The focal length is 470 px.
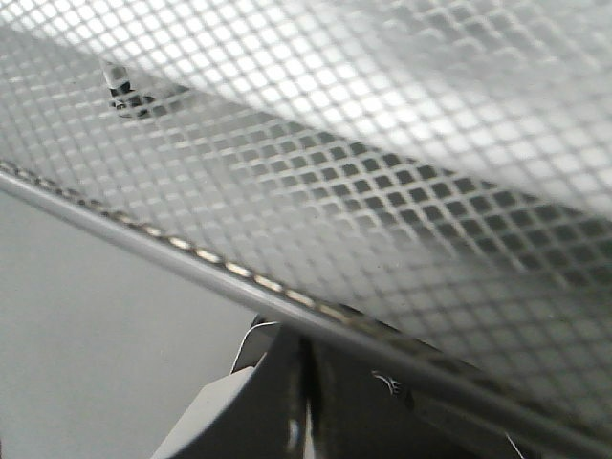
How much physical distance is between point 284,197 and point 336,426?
0.092 meters

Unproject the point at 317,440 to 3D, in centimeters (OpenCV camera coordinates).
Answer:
(0.2, 3.6, 7.8)

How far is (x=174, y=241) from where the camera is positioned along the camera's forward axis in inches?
4.85

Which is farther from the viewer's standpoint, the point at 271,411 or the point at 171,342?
the point at 171,342

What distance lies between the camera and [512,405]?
0.100 m

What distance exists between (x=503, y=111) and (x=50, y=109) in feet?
0.506

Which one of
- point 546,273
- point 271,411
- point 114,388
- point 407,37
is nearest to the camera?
point 271,411

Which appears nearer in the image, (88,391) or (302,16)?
(302,16)

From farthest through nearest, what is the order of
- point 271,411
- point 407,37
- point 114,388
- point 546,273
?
point 114,388 > point 407,37 > point 546,273 > point 271,411

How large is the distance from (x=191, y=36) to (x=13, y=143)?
72 mm

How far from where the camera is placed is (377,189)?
0.150 meters

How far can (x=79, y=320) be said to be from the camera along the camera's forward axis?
1.004 meters

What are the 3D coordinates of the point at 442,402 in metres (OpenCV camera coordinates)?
(0.030, 0.040, 0.103)

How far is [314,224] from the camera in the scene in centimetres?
14.7

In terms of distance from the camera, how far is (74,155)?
0.161 meters

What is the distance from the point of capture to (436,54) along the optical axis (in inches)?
5.96

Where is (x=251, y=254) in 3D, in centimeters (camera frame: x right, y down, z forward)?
(-1.5, 1.1, 14.1)

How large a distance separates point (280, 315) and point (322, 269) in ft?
0.106

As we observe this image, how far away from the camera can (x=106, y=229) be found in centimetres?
12.4

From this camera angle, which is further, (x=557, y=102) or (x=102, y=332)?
(x=102, y=332)

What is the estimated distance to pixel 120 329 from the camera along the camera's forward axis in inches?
38.98

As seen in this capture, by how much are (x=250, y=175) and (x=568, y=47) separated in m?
0.105

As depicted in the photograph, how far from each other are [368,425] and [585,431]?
6.3 centimetres
